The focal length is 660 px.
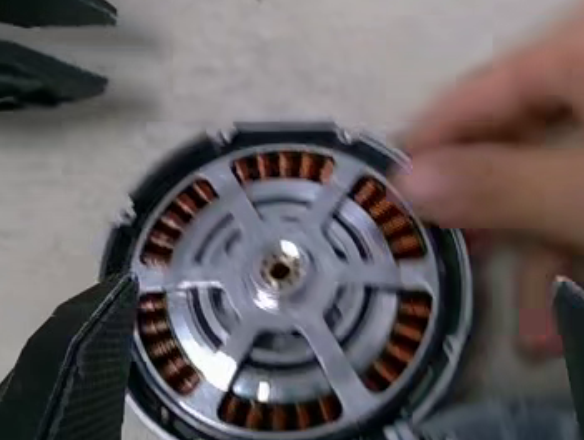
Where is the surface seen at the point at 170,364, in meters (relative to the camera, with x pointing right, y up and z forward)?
(-0.029, -0.034, 0.155)

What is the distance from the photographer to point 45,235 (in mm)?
191

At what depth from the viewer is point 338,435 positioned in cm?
14.8

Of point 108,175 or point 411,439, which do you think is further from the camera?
point 108,175

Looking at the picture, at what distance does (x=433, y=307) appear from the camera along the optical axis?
6.16 inches

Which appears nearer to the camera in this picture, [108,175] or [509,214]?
[509,214]

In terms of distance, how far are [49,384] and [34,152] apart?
0.478ft

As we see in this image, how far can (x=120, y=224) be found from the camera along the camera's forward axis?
17.2 cm

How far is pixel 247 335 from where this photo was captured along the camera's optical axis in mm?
156

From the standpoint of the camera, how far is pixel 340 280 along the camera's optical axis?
0.525 ft

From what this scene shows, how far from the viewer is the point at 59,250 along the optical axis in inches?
7.43

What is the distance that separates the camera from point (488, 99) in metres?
0.158

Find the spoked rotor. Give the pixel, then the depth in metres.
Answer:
[275,274], 0.161 metres

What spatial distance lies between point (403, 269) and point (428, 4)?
0.100 meters

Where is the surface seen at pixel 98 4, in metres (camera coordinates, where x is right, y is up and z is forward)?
(-0.061, 0.069, 0.205)

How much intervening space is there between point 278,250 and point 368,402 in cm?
4.2

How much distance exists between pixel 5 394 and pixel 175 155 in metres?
0.108
